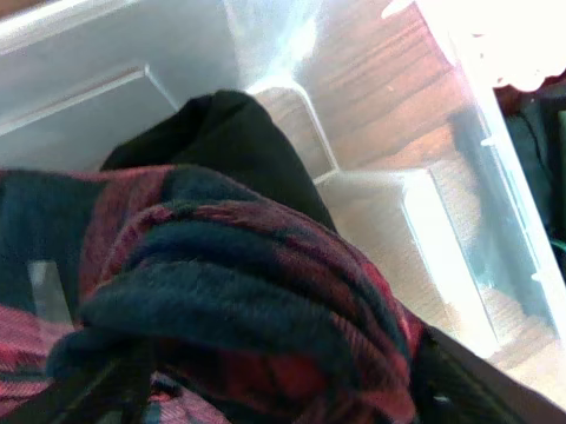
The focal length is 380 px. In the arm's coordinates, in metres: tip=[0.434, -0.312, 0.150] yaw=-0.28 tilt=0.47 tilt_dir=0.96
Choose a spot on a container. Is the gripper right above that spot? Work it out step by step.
Container: at (32, 92)
Spot straight below the gripper: (271, 348)
Gap right in the picture ~ -0.074 m
Gap up in the picture ~ 0.072 m
Picture right, in the arm's axes = (cos(yaw), sin(yaw)) = (cos(-0.28), sin(-0.28)) = (0.961, -0.276)
Picture up, in the arm's axes = (-sin(yaw), cos(yaw)) = (0.276, 0.961)
Move = gap right * picture right + gap up * picture up = -0.074 * (0.961, -0.276) + 0.072 * (0.276, 0.961) = (-0.051, 0.090) m
Goal = tip + move = (0.434, -0.312) + (-0.051, 0.090) = (0.383, -0.222) m
Length of the move = sqrt((-0.051)**2 + 0.090**2) = 0.103 m
Lined up (within 0.02 m)? 0.103 >= 0.02, so no
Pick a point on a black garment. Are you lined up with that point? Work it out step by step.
Black garment: at (221, 136)
Spot straight below the gripper: (271, 348)
Gap right in the picture ~ -0.010 m
Gap up in the picture ~ 0.072 m
Picture right, in the arm's axes = (cos(yaw), sin(yaw)) = (cos(-0.28), sin(-0.28)) = (0.961, -0.276)
Picture up, in the arm's axes = (-sin(yaw), cos(yaw)) = (0.276, 0.961)
Move = gap right * picture right + gap up * picture up = -0.010 * (0.961, -0.276) + 0.072 * (0.276, 0.961) = (0.010, 0.072) m
Goal = tip + move = (0.434, -0.312) + (0.010, 0.072) = (0.444, -0.240) m
Length of the move = sqrt(0.010**2 + 0.072**2) = 0.073 m
Lined up (within 0.02 m)? 0.073 >= 0.02, so no
